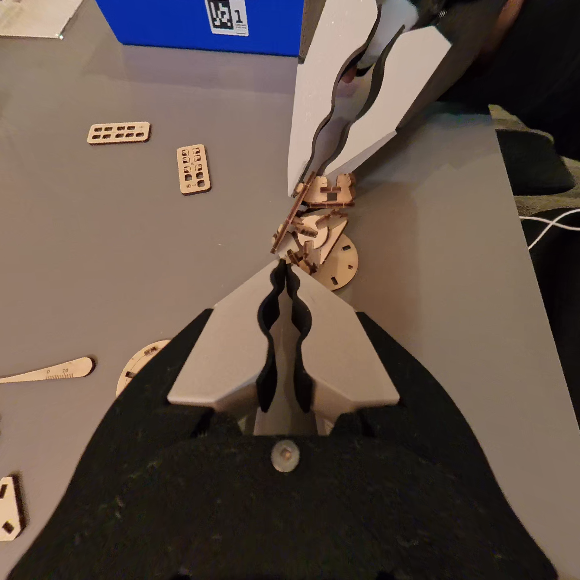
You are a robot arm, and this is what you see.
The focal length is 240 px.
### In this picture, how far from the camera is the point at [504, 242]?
19.1 cm

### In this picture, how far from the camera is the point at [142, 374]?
7.1 cm

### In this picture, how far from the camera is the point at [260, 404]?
7.4 cm

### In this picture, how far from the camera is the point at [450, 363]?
15.7 cm

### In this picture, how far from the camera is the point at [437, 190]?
20.9 cm

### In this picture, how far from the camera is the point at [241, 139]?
23.0 cm

